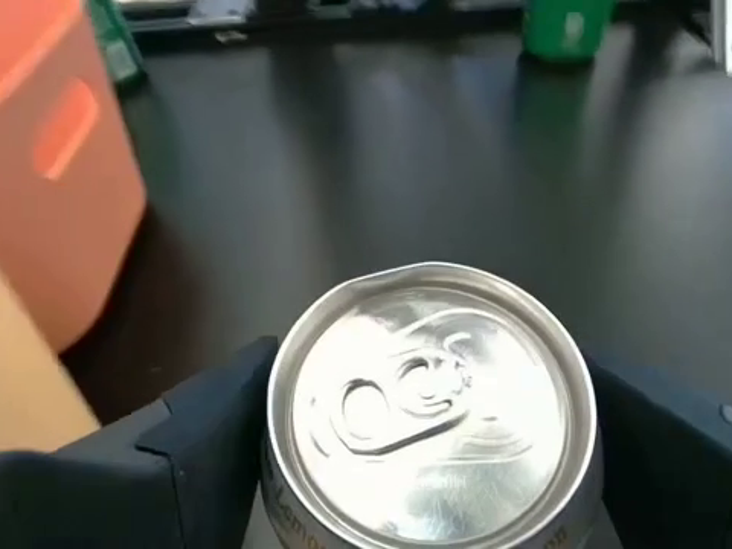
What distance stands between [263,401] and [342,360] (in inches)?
0.65

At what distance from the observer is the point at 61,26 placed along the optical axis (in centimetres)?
21.1

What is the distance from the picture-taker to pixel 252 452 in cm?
8.8

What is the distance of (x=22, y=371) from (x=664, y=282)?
0.886 feet

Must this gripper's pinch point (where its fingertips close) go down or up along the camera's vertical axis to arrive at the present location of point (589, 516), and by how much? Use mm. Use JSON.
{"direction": "down", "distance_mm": 21}

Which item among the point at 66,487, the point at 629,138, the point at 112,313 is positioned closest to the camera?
the point at 66,487

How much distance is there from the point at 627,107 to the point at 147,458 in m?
0.391

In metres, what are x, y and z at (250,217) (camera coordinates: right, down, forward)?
(-0.071, -0.035, 0.307)

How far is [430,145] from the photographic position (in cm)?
34.0

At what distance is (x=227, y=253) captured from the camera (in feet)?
0.942

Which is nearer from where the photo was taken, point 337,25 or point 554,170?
point 554,170

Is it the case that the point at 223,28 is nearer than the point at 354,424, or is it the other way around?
the point at 354,424

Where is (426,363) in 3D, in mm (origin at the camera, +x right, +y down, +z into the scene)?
(12, 17, 94)

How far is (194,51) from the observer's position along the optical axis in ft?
1.533

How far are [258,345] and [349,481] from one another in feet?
0.108

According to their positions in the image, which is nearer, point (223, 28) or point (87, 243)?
point (87, 243)

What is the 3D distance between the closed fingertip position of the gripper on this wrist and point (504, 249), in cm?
17.9

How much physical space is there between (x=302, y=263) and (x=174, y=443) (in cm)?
21.7

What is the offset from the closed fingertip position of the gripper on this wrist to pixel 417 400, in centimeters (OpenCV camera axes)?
(-0.4, 0.3, -2.0)

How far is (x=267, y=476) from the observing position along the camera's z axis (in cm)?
8.7

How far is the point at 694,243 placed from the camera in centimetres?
26.3

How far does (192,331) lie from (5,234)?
9.3 cm

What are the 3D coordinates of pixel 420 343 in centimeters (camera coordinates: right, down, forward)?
(1.1, 1.4, 9.6)

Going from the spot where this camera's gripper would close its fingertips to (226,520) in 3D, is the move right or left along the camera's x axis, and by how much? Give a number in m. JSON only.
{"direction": "left", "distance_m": 0.035}

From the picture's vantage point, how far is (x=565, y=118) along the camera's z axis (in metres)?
0.349

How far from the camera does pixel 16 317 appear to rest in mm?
126

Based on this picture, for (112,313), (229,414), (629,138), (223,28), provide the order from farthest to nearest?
(223,28) → (629,138) → (112,313) → (229,414)
